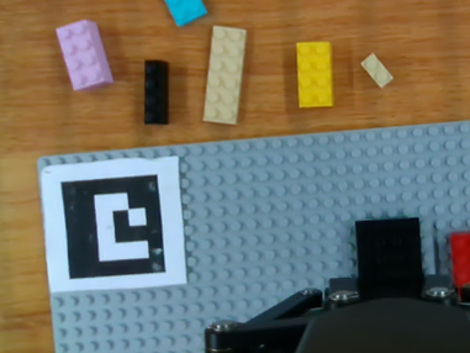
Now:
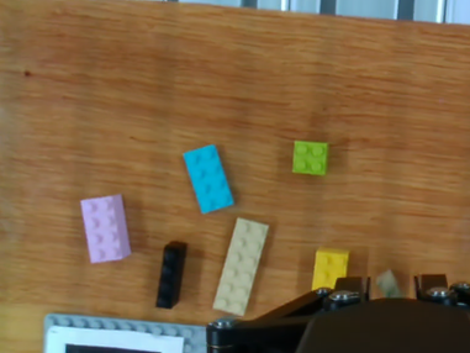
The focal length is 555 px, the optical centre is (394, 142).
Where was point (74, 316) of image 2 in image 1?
[66, 155]
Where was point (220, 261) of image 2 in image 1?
[203, 75]
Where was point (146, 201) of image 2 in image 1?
[121, 27]
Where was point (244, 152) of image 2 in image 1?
out of view
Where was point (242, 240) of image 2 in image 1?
[222, 46]
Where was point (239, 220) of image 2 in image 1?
[216, 28]
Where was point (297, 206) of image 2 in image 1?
[272, 8]
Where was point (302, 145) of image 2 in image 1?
out of view
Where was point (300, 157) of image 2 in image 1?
out of view
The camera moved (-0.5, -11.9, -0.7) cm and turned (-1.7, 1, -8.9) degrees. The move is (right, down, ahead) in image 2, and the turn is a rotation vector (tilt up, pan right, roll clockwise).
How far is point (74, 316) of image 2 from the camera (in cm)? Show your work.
In image 1: (66, 155)
Lens distortion: small
Without the rotation = (66, 155) rotated by (1.7, -1, 8.9) degrees = (56, 86)
Shift in y = 86 − 316 = -230 px
Pixels from centre = 86 − 142 = -56 px
Depth = (focal length × move down − pixels from centre × move ahead) ÷ shift = (555 × (-11.9) − (-56) × (-0.7)) ÷ (-230) = (-6604.5 − 39.2) ÷ (-230) = -6643.7 ÷ (-230) = 28.9 cm
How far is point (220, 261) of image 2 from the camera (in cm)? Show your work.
In image 1: (203, 75)
Lens distortion: small
Without the rotation = (203, 75) rotated by (1.7, -1, 8.9) degrees = (205, 28)
Shift in y = 28 − 261 = -233 px
Pixels from centre = 28 − 142 = -114 px
Depth = (focal length × move down − pixels from centre × move ahead) ÷ shift = (555 × (-11.9) − (-114) × (-0.7)) ÷ (-233) = (-6604.5 − 79.8) ÷ (-233) = -6684.3 ÷ (-233) = 28.7 cm
